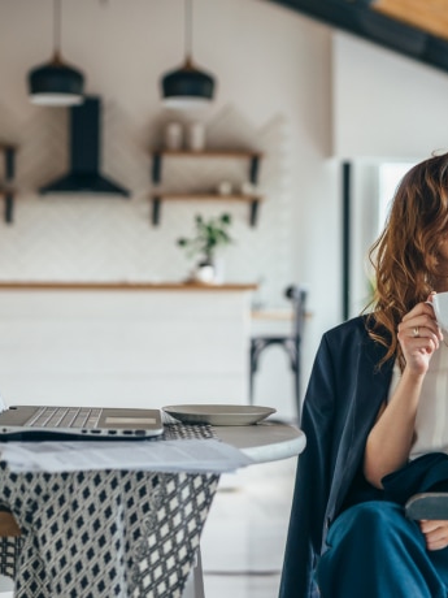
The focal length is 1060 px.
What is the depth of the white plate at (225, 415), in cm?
185.4
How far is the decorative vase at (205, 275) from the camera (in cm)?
636.7
